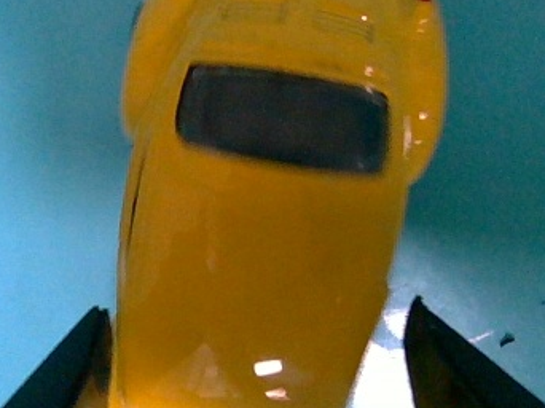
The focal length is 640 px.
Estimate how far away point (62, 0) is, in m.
0.131
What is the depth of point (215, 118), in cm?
8.2
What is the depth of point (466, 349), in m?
0.086
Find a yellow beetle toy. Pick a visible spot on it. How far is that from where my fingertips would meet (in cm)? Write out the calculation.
Where the fingertips would meet: at (245, 312), depth ≈ 10.2 cm
Yellow beetle toy: at (270, 251), depth ≈ 8.1 cm
Ahead = object depth − fingertip depth = 8.1 − 10.2 = -2.1 cm
Right of the fingertips ≈ 0.1 cm
Down from the fingertips ≈ -1.2 cm
Straight-line distance = √(ahead² + right² + down²) = √((-2.1)² + 0.1² + (-1.2)²) = 2.4 cm
